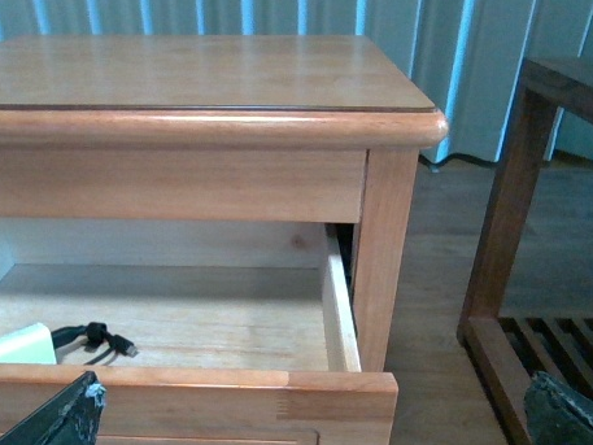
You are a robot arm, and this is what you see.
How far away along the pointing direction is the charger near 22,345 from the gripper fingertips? 236 mm in the pointing direction.
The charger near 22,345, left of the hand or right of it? Hmm, left.
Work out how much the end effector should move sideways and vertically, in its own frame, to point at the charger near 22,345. Move the gripper 192 mm to the left and 178 mm down.
